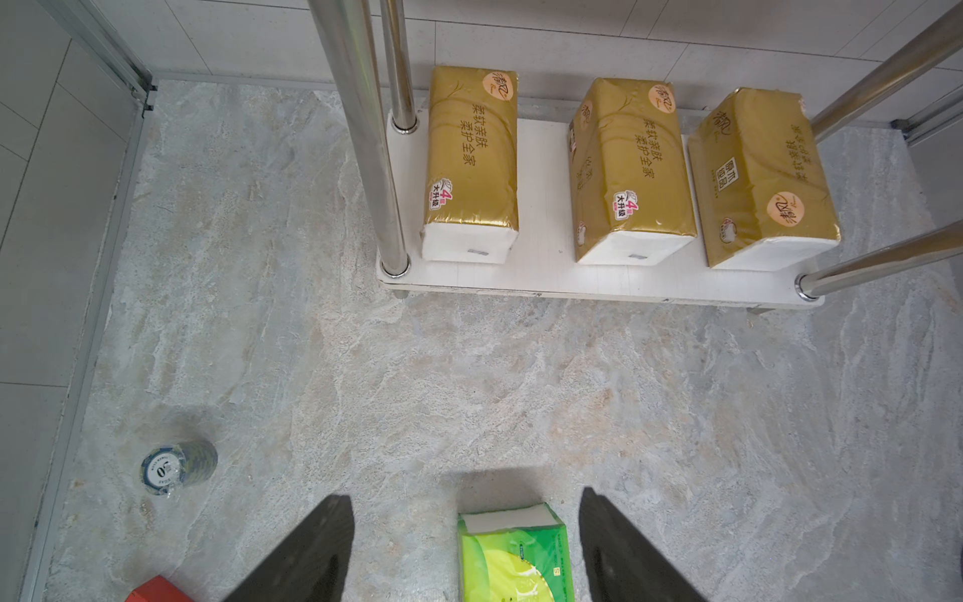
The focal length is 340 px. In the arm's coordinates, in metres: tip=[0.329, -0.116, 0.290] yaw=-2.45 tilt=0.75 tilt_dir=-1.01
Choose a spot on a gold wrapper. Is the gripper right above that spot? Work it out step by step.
Gold wrapper: pixel (473, 114)
Spot straight below the gripper: (438, 439)
Offset right in the picture ≈ 0.021 m
Offset up in the picture ≈ 0.258 m
Picture right, in the arm's axes = (cos(yaw), sin(yaw)) = (cos(-2.45), sin(-2.45)) = (-0.770, -0.638)
Picture up, in the arm's axes = (-sin(yaw), cos(yaw)) = (0.638, -0.770)
Move = offset right × picture right + offset up × picture up = 0.021 × (-0.770, -0.638) + 0.258 × (0.638, -0.770) = (0.148, -0.212) m
New position = tip + move = (0.329, -0.116) + (0.148, -0.212) = (0.477, -0.328) m
Distance to move = √(0.148² + (-0.212)²) = 0.259 m
Lined up (within 0.02 m)? 0.259 ≥ 0.02, so no
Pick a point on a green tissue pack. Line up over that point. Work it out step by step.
Green tissue pack: pixel (513, 544)
Spot straight below the gripper: (438, 439)
Offset right in the picture ≈ 0.064 m
Offset up in the picture ≈ -0.076 m
Picture right, in the arm's axes = (cos(yaw), sin(yaw)) = (cos(-2.45), sin(-2.45)) = (-0.770, -0.638)
Picture up, in the arm's axes = (-sin(yaw), cos(yaw)) = (0.638, -0.770)
Move = offset right × picture right + offset up × picture up = 0.064 × (-0.770, -0.638) + (-0.076) × (0.638, -0.770) = (-0.098, 0.018) m
New position = tip + move = (0.329, -0.116) + (-0.098, 0.018) = (0.231, -0.098) m
Distance to move = √((-0.098)² + 0.018²) = 0.100 m
Lined up to begin with (within 0.02 m)? 0.100 ≥ 0.02, so no
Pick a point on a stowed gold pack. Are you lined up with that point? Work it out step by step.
Stowed gold pack: pixel (767, 214)
Spot straight below the gripper: (438, 439)
Offset right in the picture ≈ 0.287 m
Offset up in the picture ≈ 0.183 m
Picture right, in the arm's axes = (cos(yaw), sin(yaw)) = (cos(-2.45), sin(-2.45)) = (-0.770, -0.638)
Picture up, in the arm's axes = (-sin(yaw), cos(yaw)) = (0.638, -0.770)
Move = offset right × picture right + offset up × picture up = 0.287 × (-0.770, -0.638) + 0.183 × (0.638, -0.770) = (-0.104, -0.324) m
New position = tip + move = (0.329, -0.116) + (-0.104, -0.324) = (0.225, -0.440) m
Distance to move = √((-0.104)² + (-0.324)²) = 0.340 m
Lined up (within 0.02 m)? 0.340 ≥ 0.02, so no
